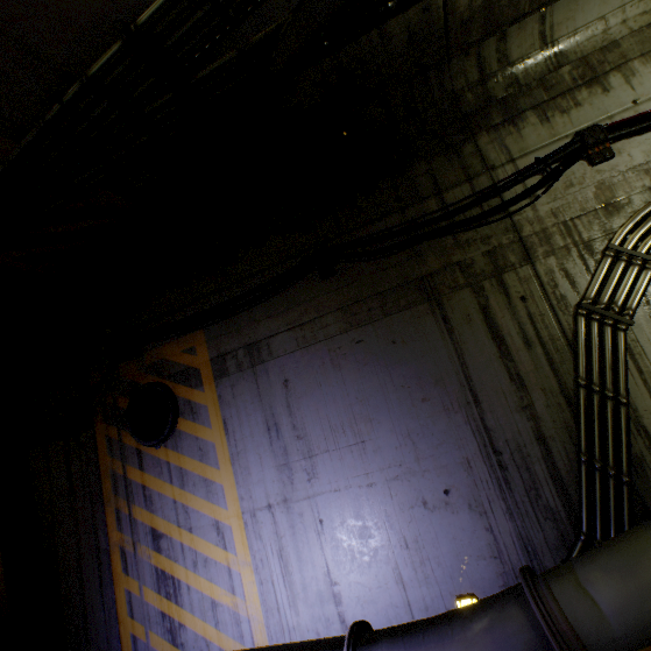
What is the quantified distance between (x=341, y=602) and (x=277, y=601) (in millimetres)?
746

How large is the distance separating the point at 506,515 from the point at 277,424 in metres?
2.52

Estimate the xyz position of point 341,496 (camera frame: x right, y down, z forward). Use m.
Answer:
(0.18, 1.83, 4.06)

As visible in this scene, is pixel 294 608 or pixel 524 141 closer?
pixel 524 141

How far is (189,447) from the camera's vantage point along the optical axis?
486 cm

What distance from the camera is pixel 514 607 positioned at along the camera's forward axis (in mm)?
2453

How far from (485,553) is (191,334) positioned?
13.6 ft

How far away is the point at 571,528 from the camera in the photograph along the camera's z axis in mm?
3273

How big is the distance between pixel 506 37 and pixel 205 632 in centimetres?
728

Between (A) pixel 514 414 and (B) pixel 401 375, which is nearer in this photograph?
(A) pixel 514 414

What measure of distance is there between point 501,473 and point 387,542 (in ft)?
4.41

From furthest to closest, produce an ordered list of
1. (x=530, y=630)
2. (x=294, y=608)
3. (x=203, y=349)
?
1. (x=203, y=349)
2. (x=294, y=608)
3. (x=530, y=630)

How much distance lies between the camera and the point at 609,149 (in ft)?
11.2

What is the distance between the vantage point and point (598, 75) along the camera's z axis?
359cm

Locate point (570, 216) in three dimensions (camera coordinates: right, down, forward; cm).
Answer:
(242, -109, 354)

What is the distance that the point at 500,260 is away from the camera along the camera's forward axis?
3738 mm

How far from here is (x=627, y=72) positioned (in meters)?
3.49

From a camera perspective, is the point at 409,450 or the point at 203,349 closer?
the point at 409,450

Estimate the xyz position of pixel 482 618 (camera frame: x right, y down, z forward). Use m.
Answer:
(1.05, 1.95, 2.52)

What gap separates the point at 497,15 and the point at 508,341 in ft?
10.4

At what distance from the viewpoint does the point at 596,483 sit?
10.4 ft

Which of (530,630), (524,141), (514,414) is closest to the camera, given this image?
(530,630)

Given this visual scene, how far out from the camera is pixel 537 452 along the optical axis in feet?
11.3
